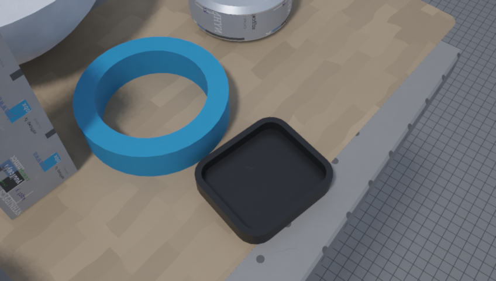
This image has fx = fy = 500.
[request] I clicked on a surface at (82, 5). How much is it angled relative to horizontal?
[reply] About 68°.
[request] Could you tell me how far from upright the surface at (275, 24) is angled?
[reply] About 0°.
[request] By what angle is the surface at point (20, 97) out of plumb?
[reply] About 0°.
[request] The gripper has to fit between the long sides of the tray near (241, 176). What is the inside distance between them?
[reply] About 57 mm.
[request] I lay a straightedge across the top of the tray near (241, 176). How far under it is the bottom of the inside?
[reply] About 8 mm.
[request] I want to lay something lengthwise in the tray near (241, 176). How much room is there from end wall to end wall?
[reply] About 65 mm.
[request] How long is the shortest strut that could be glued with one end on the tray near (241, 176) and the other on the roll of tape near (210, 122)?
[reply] About 6 mm.
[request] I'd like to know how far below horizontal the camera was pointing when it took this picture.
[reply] About 56°.
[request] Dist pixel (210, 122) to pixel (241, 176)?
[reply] About 40 mm.
